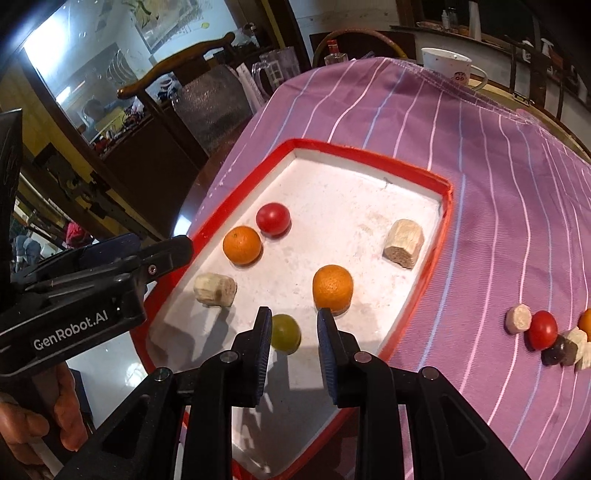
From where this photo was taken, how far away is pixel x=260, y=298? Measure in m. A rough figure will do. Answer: 0.19
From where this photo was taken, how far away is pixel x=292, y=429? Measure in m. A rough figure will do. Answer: 0.13
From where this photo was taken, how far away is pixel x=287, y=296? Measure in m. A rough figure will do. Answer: 0.19
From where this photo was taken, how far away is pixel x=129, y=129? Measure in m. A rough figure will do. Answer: 0.72
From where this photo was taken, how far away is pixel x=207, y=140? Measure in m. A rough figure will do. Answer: 0.58
